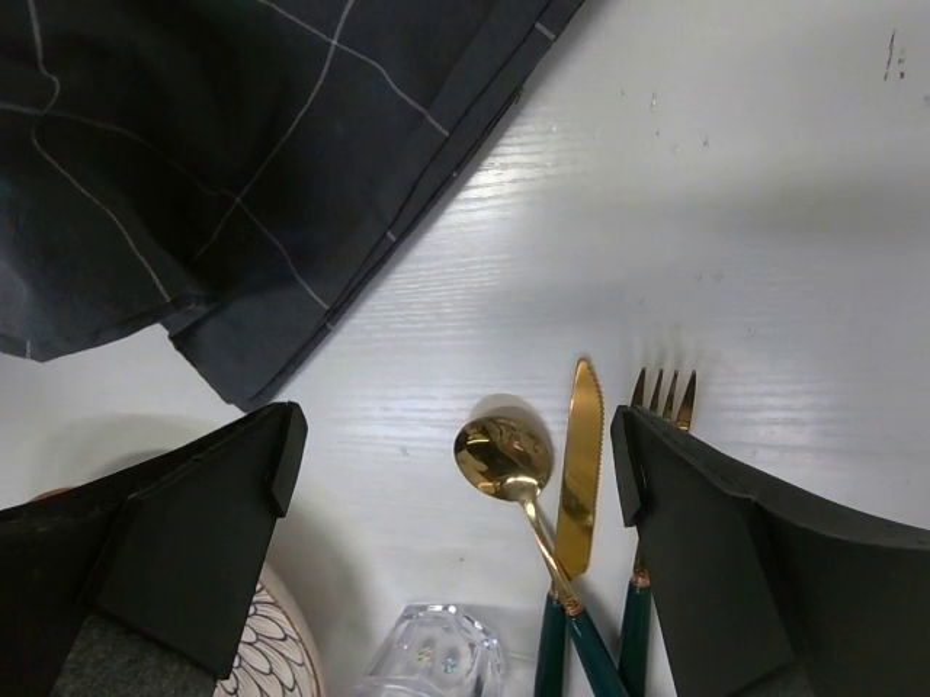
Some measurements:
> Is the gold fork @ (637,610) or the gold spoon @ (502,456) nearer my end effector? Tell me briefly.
The gold spoon sits closer.
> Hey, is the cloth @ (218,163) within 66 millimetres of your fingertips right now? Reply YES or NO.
NO.
